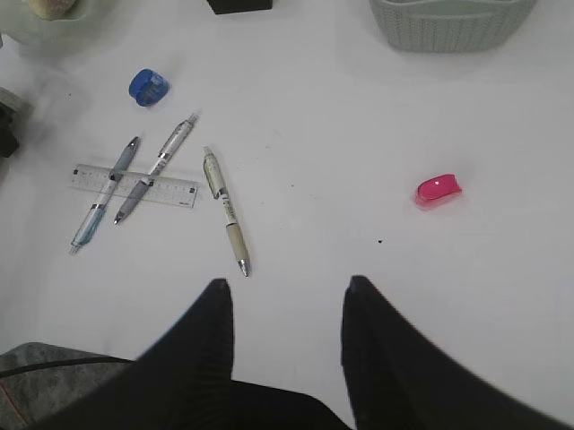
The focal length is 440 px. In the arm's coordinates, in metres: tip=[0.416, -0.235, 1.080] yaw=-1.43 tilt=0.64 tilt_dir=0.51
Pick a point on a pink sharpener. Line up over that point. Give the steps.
Pink sharpener: at (439, 190)
Where the gripper would land: (363, 276)
Error right in the picture ≈ 0.069 m
Error up in the picture ≈ 0.072 m
Picture right, in the arm's axes = (cos(yaw), sin(yaw)) = (cos(-1.43), sin(-1.43)) = (0.140, -0.990)
Picture up, in the arm's axes = (-sin(yaw), cos(yaw)) = (0.990, 0.140)
Move = error right · picture right + error up · picture up = 0.069 · (0.140, -0.990) + 0.072 · (0.990, 0.140) = (0.081, -0.058) m
Target = tip + move = (0.416, -0.235) + (0.081, -0.058) = (0.497, -0.293) m
Length of the move = √(0.081² + (-0.058)²) = 0.100 m
Already lined up (within 0.02 m)? 0.100 ≥ 0.02, so no
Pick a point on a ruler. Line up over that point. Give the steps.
Ruler: at (135, 185)
Where the gripper would land: (363, 276)
Error right in the picture ≈ -0.244 m
Error up in the picture ≈ 0.100 m
Picture right, in the arm's axes = (cos(yaw), sin(yaw)) = (cos(-1.43), sin(-1.43)) = (0.140, -0.990)
Picture up, in the arm's axes = (-sin(yaw), cos(yaw)) = (0.990, 0.140)
Move = error right · picture right + error up · picture up = -0.244 · (0.140, -0.990) + 0.100 · (0.990, 0.140) = (0.065, 0.256) m
Target = tip + move = (0.416, -0.235) + (0.065, 0.256) = (0.481, 0.021) m
Length of the move = √(0.065² + 0.256²) = 0.264 m
Already lined up (within 0.02 m)? 0.264 ≥ 0.02, so no
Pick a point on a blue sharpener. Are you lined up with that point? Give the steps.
Blue sharpener: at (148, 87)
Where the gripper would land: (363, 276)
Error right in the picture ≈ -0.227 m
Error up in the picture ≈ 0.209 m
Picture right, in the arm's axes = (cos(yaw), sin(yaw)) = (cos(-1.43), sin(-1.43)) = (0.140, -0.990)
Picture up, in the arm's axes = (-sin(yaw), cos(yaw)) = (0.990, 0.140)
Move = error right · picture right + error up · picture up = -0.227 · (0.140, -0.990) + 0.209 · (0.990, 0.140) = (0.175, 0.254) m
Target = tip + move = (0.416, -0.235) + (0.175, 0.254) = (0.591, 0.019) m
Length of the move = √(0.175² + 0.254²) = 0.308 m
Lined up (within 0.02 m)? 0.308 ≥ 0.02, so no
